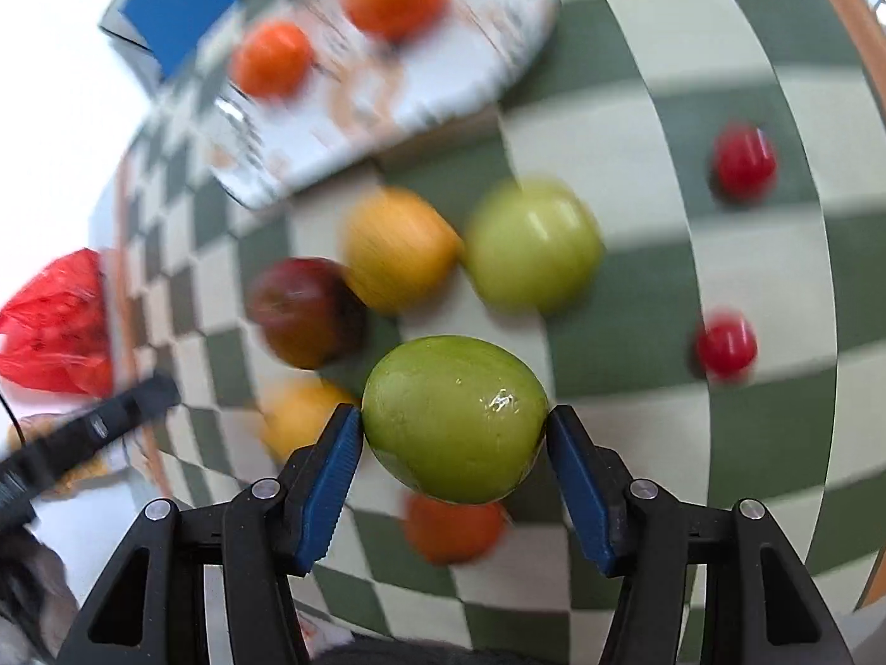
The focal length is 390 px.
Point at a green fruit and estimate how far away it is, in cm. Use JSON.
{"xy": [454, 414], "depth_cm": 9.6}
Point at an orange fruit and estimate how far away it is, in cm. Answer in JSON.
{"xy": [271, 62], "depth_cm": 20.1}
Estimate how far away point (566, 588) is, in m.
0.191
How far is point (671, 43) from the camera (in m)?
0.144
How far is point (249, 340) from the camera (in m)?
0.289
